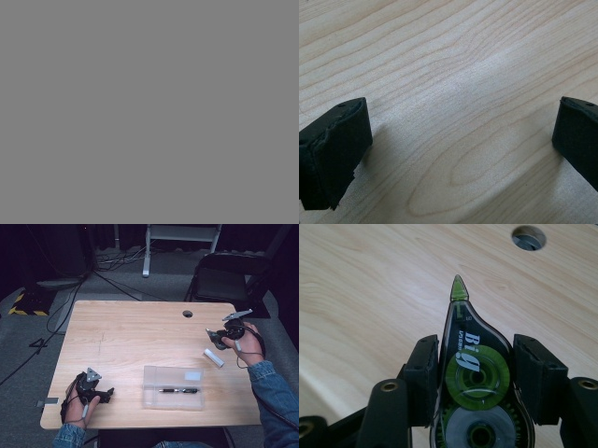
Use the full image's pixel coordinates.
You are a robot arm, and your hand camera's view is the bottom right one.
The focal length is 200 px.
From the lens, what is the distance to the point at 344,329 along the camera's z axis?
0.229m

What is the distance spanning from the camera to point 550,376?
0.066m

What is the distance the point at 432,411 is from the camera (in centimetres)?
7.4

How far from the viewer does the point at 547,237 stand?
28.0cm

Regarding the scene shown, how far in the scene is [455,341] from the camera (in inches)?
3.29

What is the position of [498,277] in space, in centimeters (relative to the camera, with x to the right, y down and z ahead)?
(6.4, -7.4, 25.4)

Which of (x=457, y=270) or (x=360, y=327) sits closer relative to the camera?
(x=360, y=327)

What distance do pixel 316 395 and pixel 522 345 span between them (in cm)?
20.6

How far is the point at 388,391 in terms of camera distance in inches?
2.52

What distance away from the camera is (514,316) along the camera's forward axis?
0.232m

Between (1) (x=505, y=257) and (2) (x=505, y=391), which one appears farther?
(1) (x=505, y=257)

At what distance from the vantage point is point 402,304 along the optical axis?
0.240 meters

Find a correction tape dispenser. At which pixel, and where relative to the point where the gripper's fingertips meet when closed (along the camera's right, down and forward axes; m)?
(469,378), offset (-0.006, 0.011, -0.030)

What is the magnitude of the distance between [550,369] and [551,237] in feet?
0.938

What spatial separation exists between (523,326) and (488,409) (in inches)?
6.61

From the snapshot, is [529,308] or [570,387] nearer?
[570,387]

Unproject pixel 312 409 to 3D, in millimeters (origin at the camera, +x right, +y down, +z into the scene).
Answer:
(-128, 70, 198)

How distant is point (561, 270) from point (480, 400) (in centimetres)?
24.9
